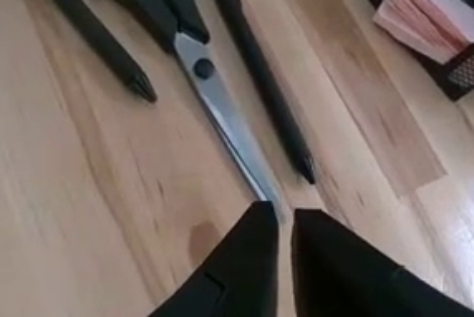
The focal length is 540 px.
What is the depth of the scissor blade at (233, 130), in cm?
25.6
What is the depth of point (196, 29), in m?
0.26
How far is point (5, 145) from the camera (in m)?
0.20
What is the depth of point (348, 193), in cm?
26.3
